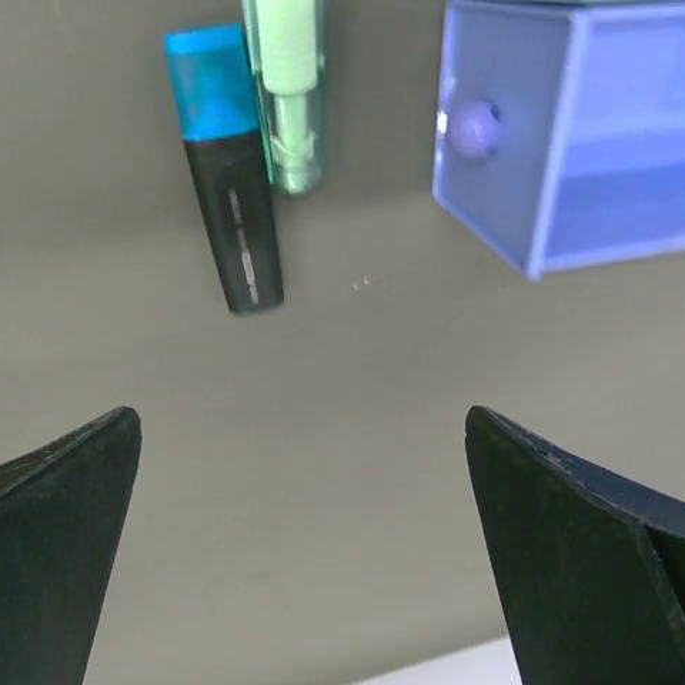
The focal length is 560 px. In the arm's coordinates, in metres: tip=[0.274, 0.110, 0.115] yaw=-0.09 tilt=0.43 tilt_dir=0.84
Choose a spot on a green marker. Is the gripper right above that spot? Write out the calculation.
Green marker: at (284, 29)
Going straight down, the gripper lands at: (243, 285)
Offset right in the picture ≈ 0.018 m
Offset up in the picture ≈ 0.091 m
Picture right, in the arm's axes = (cos(yaw), sin(yaw)) = (cos(-0.09), sin(-0.09)) = (0.996, -0.090)
Picture up, in the arm's axes = (-sin(yaw), cos(yaw)) = (0.090, 0.996)
Move = offset right * picture right + offset up * picture up = 0.018 * (0.996, -0.090) + 0.091 * (0.090, 0.996) = (0.026, 0.089) m
Target = tip + move = (0.274, 0.110) + (0.026, 0.089) = (0.300, 0.199) m
Length of the move = sqrt(0.026^2 + 0.089^2) = 0.093 m
Lined up (within 0.02 m)? 0.093 >= 0.02, so no
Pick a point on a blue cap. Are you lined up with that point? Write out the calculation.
Blue cap: at (211, 84)
Going straight down, the gripper lands at: (243, 285)
Offset right in the picture ≈ -0.008 m
Offset up in the picture ≈ 0.075 m
Picture right, in the arm's axes = (cos(yaw), sin(yaw)) = (cos(-0.09), sin(-0.09)) = (0.996, -0.090)
Picture up, in the arm's axes = (-sin(yaw), cos(yaw)) = (0.090, 0.996)
Move = offset right * picture right + offset up * picture up = -0.008 * (0.996, -0.090) + 0.075 * (0.090, 0.996) = (-0.001, 0.075) m
Target = tip + move = (0.274, 0.110) + (-0.001, 0.075) = (0.273, 0.185) m
Length of the move = sqrt((-0.001)^2 + 0.075^2) = 0.075 m
Lined up (within 0.02 m)? 0.075 >= 0.02, so no
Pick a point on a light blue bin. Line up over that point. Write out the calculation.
Light blue bin: at (602, 129)
Going straight down, the gripper lands at: (243, 285)
Offset right in the picture ≈ 0.157 m
Offset up in the picture ≈ 0.055 m
Picture right, in the arm's axes = (cos(yaw), sin(yaw)) = (cos(-0.09), sin(-0.09)) = (0.996, -0.090)
Picture up, in the arm's axes = (-sin(yaw), cos(yaw)) = (0.090, 0.996)
Move = offset right * picture right + offset up * picture up = 0.157 * (0.996, -0.090) + 0.055 * (0.090, 0.996) = (0.161, 0.041) m
Target = tip + move = (0.274, 0.110) + (0.161, 0.041) = (0.435, 0.151) m
Length of the move = sqrt(0.161^2 + 0.041^2) = 0.166 m
Lined up already (within 0.02 m)? 0.166 >= 0.02, so no
